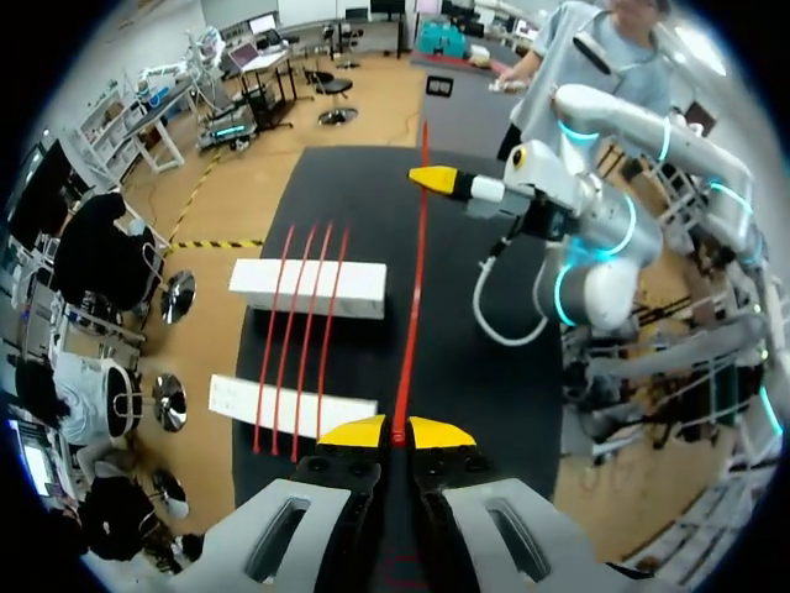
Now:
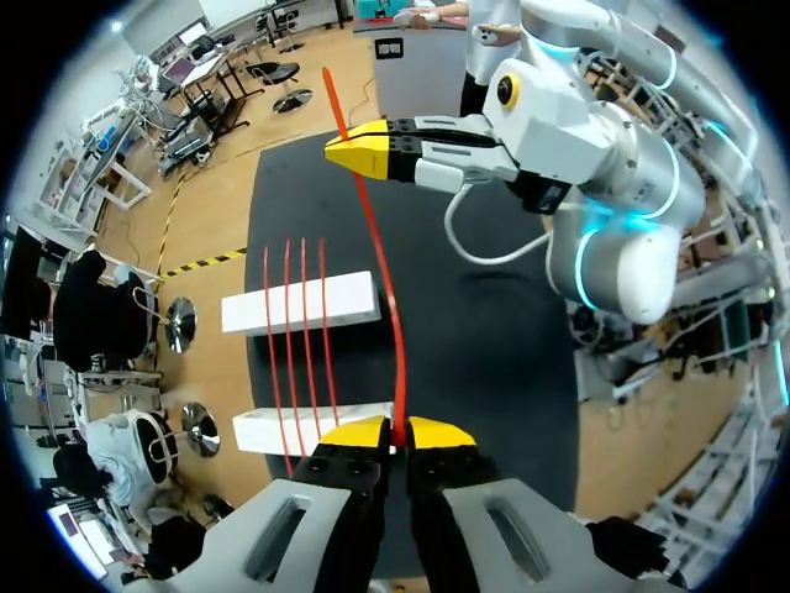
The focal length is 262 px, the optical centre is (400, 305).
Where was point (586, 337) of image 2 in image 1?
[574, 393]
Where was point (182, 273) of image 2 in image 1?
[192, 248]
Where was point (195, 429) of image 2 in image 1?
[164, 400]
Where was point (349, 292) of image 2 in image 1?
[363, 280]
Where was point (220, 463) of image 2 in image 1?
[180, 441]
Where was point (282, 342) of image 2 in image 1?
[283, 320]
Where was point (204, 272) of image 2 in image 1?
[213, 253]
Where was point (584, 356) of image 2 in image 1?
[569, 411]
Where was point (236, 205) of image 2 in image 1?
[261, 199]
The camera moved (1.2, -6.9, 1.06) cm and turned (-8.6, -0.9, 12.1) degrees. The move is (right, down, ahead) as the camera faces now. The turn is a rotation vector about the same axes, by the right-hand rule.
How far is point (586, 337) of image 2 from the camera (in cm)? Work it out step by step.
Match in image 1: (574, 393)
Lens distortion: too large to triangulate
Depth ≈ 104.3 cm
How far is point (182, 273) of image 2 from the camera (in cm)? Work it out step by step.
Match in image 1: (192, 248)
Lens distortion: too large to triangulate
Depth ≈ 137.2 cm
